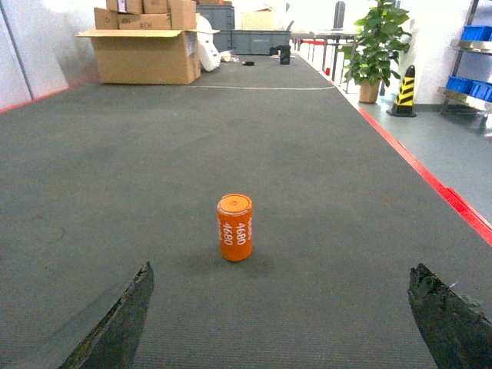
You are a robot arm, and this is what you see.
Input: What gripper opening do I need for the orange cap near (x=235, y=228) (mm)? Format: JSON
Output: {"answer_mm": 44}
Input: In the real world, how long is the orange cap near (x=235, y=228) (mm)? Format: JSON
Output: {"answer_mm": 90}
